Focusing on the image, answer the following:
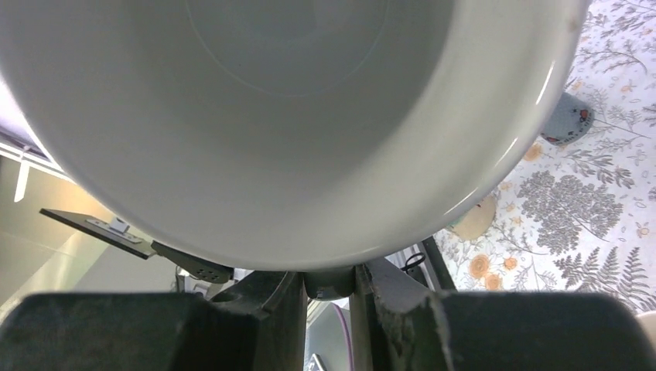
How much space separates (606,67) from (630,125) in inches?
4.83

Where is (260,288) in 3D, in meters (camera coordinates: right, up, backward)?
(-0.017, -0.023, -0.079)

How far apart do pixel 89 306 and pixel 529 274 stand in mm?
520

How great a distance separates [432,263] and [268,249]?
0.590 metres

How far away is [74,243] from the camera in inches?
115.41

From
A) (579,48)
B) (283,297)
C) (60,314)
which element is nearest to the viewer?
(60,314)

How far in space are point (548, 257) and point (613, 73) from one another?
0.932ft

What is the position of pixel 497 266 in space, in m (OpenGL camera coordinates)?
(0.251, -0.117, -0.503)

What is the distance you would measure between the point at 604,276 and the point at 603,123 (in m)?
0.214

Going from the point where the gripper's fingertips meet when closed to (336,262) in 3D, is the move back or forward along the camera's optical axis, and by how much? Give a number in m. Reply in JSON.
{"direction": "back", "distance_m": 0.053}

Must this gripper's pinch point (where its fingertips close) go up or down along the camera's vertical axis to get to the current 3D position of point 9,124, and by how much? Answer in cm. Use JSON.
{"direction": "up", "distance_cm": 16.2}

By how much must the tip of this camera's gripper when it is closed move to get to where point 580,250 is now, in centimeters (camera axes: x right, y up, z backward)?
(30.6, -5.6, -25.6)

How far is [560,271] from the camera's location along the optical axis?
0.415 m

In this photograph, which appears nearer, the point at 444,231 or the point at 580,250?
the point at 580,250

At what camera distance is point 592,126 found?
1.521 feet

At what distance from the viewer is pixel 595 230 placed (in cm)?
40.0

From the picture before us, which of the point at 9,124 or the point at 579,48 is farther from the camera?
the point at 9,124

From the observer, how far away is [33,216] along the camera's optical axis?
2787 mm

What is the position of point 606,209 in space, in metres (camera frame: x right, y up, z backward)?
(0.333, -0.024, -0.401)

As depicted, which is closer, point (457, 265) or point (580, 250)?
point (580, 250)

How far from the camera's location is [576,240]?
0.415 meters

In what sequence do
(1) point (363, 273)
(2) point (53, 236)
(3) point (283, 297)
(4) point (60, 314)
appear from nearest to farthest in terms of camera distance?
1. (4) point (60, 314)
2. (3) point (283, 297)
3. (1) point (363, 273)
4. (2) point (53, 236)

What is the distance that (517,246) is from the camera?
48.7 centimetres

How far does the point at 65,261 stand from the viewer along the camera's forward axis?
290.4 cm

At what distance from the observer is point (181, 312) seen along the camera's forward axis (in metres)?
0.036

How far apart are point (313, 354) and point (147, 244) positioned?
1.570 feet

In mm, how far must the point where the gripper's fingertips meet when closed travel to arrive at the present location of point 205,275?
394
